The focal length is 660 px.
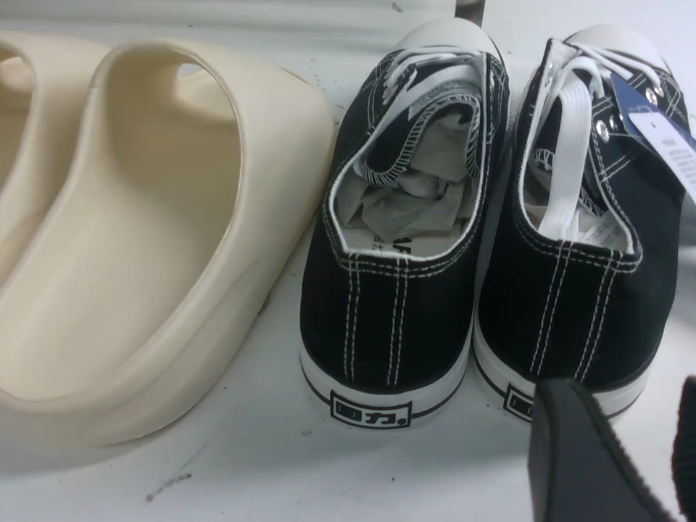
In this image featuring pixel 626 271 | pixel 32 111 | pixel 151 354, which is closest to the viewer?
pixel 626 271

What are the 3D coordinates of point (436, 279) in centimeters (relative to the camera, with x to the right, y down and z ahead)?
(2.7, 0.6, 20.0)

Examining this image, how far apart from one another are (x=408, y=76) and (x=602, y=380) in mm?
142

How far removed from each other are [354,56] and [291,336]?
0.26m

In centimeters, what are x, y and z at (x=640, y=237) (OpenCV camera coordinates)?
(9.4, -0.8, 21.1)

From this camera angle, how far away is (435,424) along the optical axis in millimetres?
248

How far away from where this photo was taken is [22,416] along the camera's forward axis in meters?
0.23

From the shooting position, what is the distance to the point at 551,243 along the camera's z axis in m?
0.20

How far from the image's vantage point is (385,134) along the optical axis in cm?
26.2

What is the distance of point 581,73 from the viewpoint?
0.26 m

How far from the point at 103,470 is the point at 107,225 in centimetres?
11.0

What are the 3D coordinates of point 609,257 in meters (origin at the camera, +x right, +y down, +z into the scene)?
(0.077, -0.001, 0.195)

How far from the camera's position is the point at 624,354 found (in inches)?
8.31

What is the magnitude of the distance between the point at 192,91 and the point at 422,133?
0.392ft

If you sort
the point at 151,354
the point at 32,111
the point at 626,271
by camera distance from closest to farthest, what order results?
the point at 626,271, the point at 151,354, the point at 32,111

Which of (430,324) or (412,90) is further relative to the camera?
(412,90)

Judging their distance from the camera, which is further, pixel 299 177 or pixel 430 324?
pixel 299 177

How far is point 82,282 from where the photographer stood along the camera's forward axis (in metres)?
0.27

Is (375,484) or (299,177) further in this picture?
(299,177)

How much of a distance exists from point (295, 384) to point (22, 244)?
0.13 m

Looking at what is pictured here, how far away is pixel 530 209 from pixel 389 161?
0.07 metres

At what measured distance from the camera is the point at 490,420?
24.8 cm

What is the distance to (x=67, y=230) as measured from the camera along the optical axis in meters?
0.29
